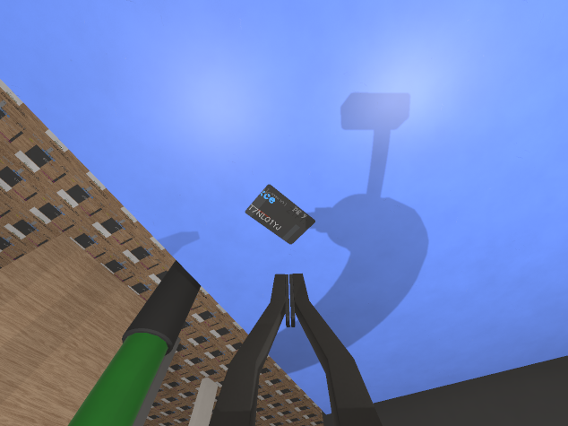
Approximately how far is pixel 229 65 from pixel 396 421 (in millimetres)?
795

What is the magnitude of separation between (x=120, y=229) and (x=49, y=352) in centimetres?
68.7

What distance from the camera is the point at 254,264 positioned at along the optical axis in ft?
1.044

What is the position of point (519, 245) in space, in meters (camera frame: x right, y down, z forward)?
(0.366, 0.051, 0.310)

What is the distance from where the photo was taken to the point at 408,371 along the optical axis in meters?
0.471

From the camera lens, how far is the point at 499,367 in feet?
1.540

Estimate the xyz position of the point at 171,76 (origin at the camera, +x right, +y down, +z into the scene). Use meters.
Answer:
(-0.115, -0.139, 0.206)

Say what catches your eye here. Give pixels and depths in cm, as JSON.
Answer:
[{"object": "card", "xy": [279, 214], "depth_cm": 27.9}]

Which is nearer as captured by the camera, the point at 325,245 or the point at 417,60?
the point at 417,60

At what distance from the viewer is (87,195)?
120.7 centimetres

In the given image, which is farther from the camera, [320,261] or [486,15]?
[320,261]

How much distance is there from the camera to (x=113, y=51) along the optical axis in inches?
7.74

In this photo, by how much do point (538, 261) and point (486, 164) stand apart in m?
0.225

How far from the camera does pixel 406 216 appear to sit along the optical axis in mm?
284

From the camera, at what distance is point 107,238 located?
134.4cm

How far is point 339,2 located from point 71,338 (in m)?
1.817

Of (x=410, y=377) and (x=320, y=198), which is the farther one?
(x=410, y=377)

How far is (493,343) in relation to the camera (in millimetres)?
427
